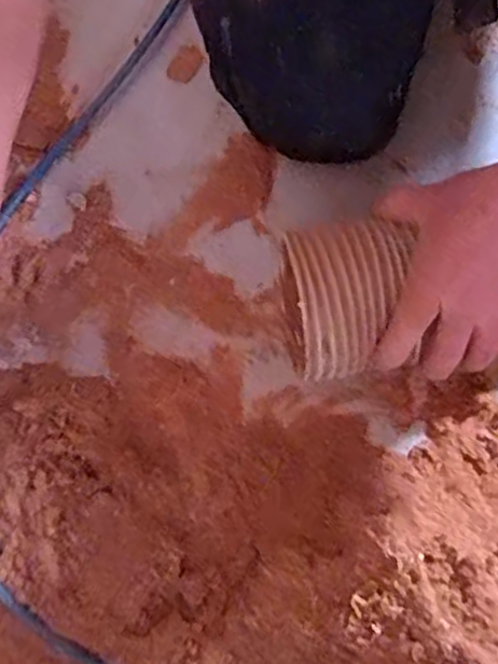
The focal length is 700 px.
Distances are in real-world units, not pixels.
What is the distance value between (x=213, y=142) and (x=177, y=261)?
10.7 centimetres

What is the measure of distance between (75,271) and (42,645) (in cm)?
25.9

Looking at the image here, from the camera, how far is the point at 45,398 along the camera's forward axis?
52.4 centimetres

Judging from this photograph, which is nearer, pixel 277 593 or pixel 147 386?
pixel 277 593

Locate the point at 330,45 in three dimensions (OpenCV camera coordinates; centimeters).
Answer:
(5.5, -19.3, 44.9)

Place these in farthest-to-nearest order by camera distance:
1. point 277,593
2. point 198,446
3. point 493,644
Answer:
point 198,446
point 277,593
point 493,644

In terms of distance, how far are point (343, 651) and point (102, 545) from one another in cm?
17.0

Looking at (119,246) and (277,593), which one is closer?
(277,593)

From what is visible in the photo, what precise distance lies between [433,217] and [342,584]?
0.754 ft

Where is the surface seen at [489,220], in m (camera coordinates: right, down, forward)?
(0.140, -0.065, 0.397)

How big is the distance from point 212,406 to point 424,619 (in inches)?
7.84

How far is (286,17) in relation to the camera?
44.0 cm

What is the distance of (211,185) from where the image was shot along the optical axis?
56.3 cm

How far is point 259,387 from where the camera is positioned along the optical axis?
0.53m

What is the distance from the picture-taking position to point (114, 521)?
0.49 metres

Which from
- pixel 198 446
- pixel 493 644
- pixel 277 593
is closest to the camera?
pixel 493 644

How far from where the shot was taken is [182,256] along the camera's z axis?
0.55 meters

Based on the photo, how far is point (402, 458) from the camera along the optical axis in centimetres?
51.8

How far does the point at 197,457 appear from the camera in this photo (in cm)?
51.1

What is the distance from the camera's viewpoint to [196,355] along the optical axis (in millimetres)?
534

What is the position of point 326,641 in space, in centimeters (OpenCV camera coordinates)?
(4.7, 18.6, 44.8)

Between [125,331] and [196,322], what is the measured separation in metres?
0.05

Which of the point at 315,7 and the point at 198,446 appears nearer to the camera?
the point at 315,7
